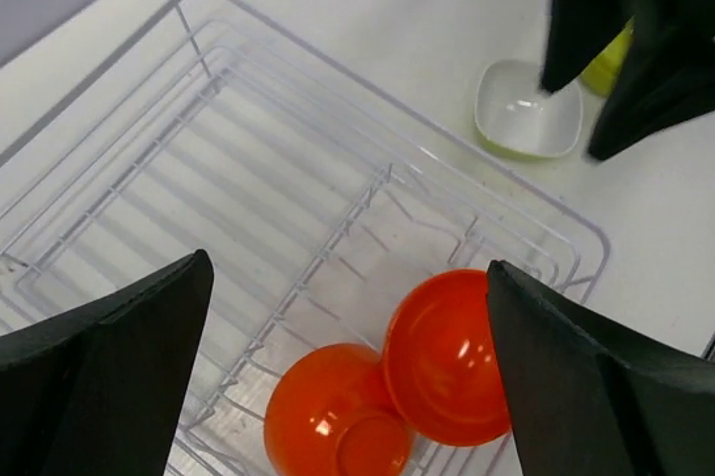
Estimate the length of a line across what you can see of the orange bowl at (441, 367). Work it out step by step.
Real span ≈ 10.6 cm
Opposite edges: (427, 280), (454, 444)
Apparent span = √((454 − 427)² + (444 − 280)²) = 166 px
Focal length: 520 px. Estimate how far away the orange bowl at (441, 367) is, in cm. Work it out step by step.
Depth = focal length × real span ÷ apparent span = 520 × 10.6 ÷ 166 = 33.2 cm
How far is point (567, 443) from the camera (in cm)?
8.8
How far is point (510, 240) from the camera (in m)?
0.487
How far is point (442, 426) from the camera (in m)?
0.330
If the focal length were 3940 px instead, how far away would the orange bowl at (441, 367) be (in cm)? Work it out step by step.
Depth = focal length × real span ÷ apparent span = 3940 × 10.6 ÷ 166 = 251.6 cm
